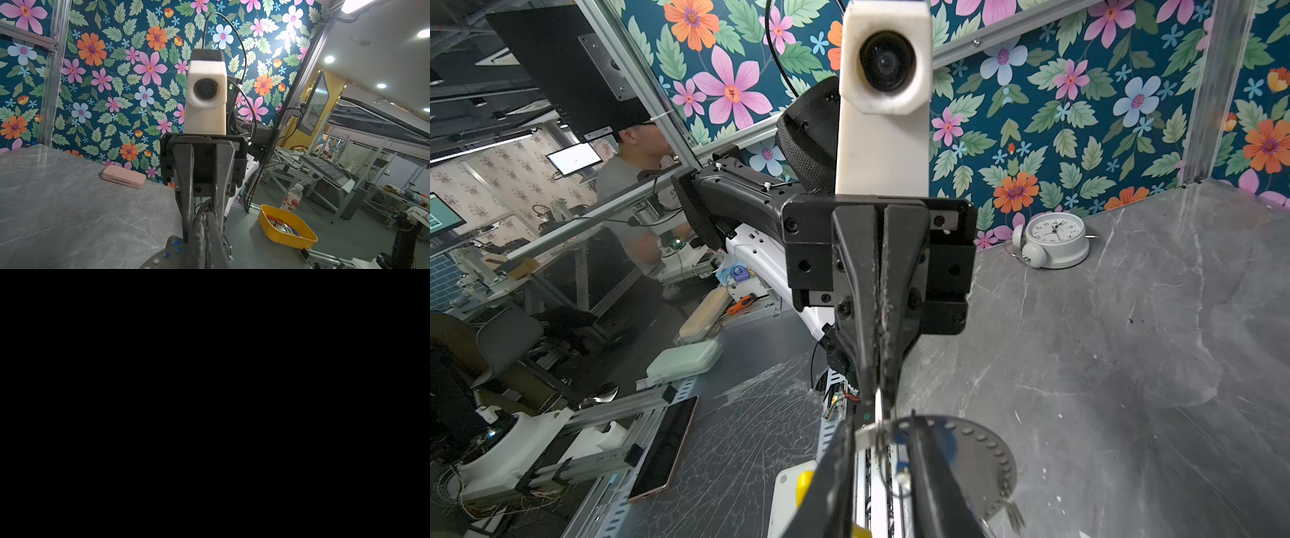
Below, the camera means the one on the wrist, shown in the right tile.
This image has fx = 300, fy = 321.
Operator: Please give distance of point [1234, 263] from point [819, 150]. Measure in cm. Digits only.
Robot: 65.6
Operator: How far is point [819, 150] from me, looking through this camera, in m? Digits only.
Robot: 0.218
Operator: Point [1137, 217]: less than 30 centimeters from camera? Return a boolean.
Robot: false
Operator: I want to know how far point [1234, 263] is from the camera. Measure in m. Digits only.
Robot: 0.473
